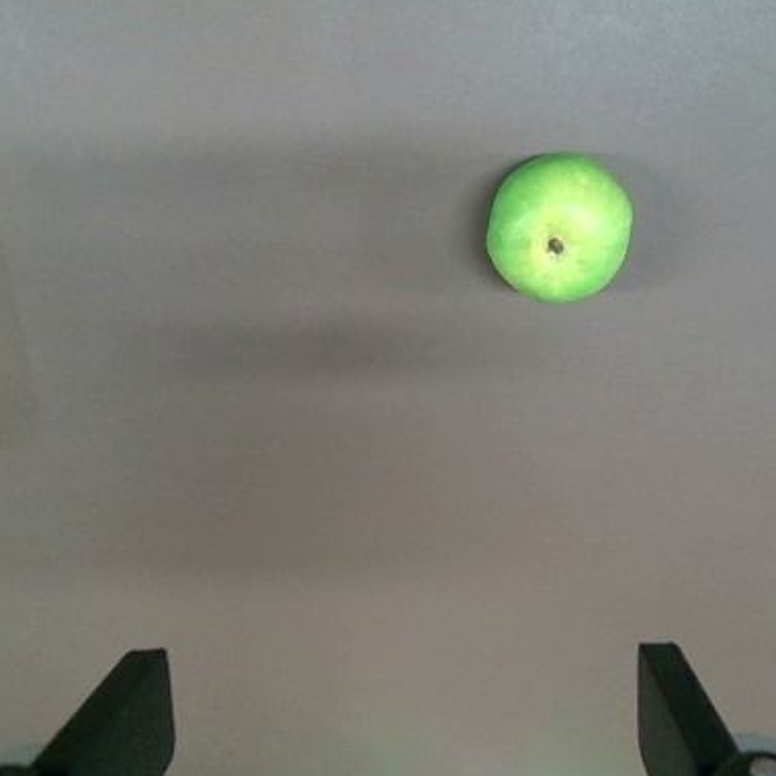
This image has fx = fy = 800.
Need the left-right offset of the apple at (564, 216) wrt the fingertips.
A: right by 2.7 inches B: left by 2.7 inches
Answer: A
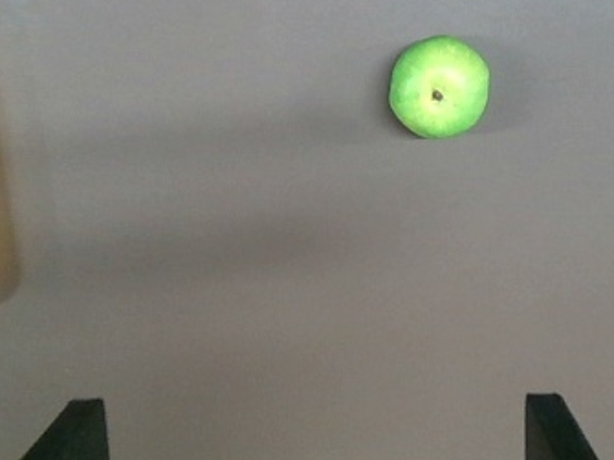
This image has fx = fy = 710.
Need the left-right offset of the apple wrt the fingertips.
A: right by 2.8 inches B: left by 2.8 inches
Answer: A
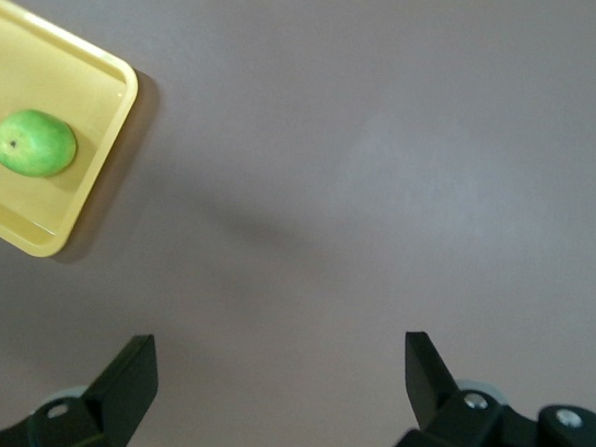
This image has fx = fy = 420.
Need the left-right offset of the apple wrt the fingertips.
A: left by 11.6 inches B: right by 11.6 inches
Answer: A
